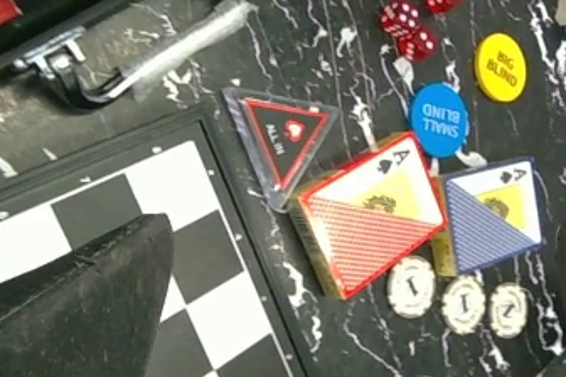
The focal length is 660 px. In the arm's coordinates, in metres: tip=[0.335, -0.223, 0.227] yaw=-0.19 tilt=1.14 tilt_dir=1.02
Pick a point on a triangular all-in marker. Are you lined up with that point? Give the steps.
Triangular all-in marker: pixel (280, 130)
Spot straight below the gripper: (95, 237)
Error right in the picture ≈ 0.091 m
Error up in the picture ≈ 0.060 m
Picture right, in the arm's axes = (cos(yaw), sin(yaw)) = (cos(-0.19), sin(-0.19)) = (0.982, -0.189)
Picture up, in the arm's axes = (-sin(yaw), cos(yaw)) = (0.189, 0.982)
Move = error right × picture right + error up × picture up = 0.091 × (0.982, -0.189) + 0.060 × (0.189, 0.982) = (0.101, 0.042) m
Goal = tip + move = (0.335, -0.223) + (0.101, 0.042) = (0.436, -0.181) m
Length of the move = √(0.101² + 0.042²) = 0.109 m
Lined up (within 0.02 m)? 0.109 ≥ 0.02, so no
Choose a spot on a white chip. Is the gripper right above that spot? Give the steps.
White chip: pixel (411, 281)
Spot straight below the gripper: (95, 237)
Error right in the picture ≈ 0.196 m
Error up in the picture ≈ -0.025 m
Picture right, in the arm's axes = (cos(yaw), sin(yaw)) = (cos(-0.19), sin(-0.19)) = (0.982, -0.189)
Picture up, in the arm's axes = (-sin(yaw), cos(yaw)) = (0.189, 0.982)
Move = error right × picture right + error up × picture up = 0.196 × (0.982, -0.189) + (-0.025) × (0.189, 0.982) = (0.188, -0.062) m
Goal = tip + move = (0.335, -0.223) + (0.188, -0.062) = (0.523, -0.285) m
Length of the move = √(0.188² + (-0.062)²) = 0.198 m
Lined up (within 0.02 m)? 0.198 ≥ 0.02, so no
